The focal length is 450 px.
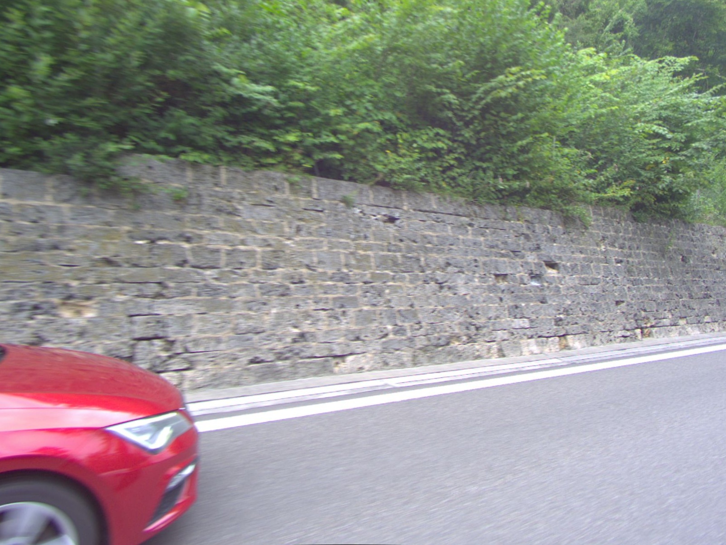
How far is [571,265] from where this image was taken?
9.97 m

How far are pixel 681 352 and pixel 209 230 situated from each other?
9.12 metres

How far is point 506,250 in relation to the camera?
887cm

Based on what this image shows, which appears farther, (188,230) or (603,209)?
(603,209)

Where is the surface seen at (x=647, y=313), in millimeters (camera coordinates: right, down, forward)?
(7022, 977, 11219)

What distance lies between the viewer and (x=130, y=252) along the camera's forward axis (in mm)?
5231

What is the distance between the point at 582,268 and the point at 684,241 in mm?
5661

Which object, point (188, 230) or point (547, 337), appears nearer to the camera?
point (188, 230)

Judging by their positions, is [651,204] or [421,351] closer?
[421,351]

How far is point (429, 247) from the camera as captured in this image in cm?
772

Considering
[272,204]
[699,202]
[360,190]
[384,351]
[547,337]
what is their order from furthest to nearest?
[699,202] → [547,337] → [360,190] → [384,351] → [272,204]

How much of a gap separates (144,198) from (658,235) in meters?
13.1

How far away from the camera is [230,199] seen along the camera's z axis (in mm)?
6033

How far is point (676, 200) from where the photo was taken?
1228cm

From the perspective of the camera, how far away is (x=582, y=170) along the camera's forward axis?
1121 centimetres

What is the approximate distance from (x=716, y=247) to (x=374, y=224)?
13.4 metres

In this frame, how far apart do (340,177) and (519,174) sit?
4.31 m

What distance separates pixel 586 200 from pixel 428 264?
230 inches

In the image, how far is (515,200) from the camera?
982 centimetres

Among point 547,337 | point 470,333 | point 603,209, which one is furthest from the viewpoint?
point 603,209

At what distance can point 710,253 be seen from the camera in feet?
47.3

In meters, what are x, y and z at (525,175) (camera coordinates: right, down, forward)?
(3.48, -1.99, 9.68)

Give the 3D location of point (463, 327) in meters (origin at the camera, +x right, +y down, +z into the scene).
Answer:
(1.77, 0.93, 7.90)
